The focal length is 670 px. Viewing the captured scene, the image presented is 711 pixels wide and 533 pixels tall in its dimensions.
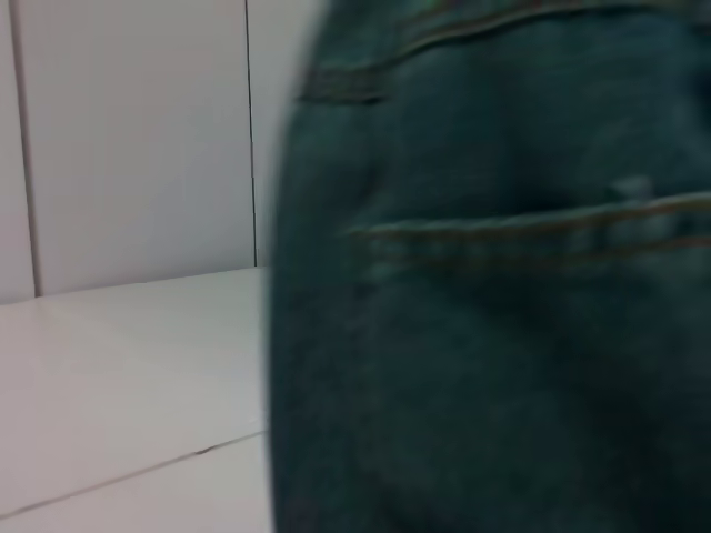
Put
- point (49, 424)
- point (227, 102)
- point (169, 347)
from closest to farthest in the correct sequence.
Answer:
1. point (49, 424)
2. point (169, 347)
3. point (227, 102)

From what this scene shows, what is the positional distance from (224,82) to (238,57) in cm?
4.8

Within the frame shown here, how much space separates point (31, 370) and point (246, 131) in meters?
0.607

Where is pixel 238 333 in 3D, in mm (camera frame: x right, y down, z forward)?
(-115, 67, 708)

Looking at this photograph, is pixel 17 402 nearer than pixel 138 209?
Yes

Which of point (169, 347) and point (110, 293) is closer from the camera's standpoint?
point (169, 347)

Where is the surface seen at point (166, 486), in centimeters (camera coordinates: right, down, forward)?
(-10.2, 12.2, 38.3)

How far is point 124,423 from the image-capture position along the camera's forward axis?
18.64 inches

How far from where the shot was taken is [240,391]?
53.5 cm

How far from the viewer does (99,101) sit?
0.944 metres

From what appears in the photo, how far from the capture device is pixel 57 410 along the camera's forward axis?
0.502 metres

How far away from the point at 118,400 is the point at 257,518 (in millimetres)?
214

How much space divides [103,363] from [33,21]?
0.517 m

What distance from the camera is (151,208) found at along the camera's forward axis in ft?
3.318

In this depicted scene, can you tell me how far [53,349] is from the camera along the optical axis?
2.169 feet

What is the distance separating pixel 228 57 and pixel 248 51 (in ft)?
0.117

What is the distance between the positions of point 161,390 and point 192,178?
1.872 ft

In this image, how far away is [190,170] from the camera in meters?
1.047

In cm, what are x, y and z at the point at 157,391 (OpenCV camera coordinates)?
(-15.1, 9.6, 53.8)

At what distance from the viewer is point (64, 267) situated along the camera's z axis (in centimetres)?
93.4

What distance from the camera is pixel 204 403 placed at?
1.668 feet

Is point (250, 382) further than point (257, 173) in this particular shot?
No

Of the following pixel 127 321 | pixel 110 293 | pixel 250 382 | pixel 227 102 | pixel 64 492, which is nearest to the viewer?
pixel 64 492
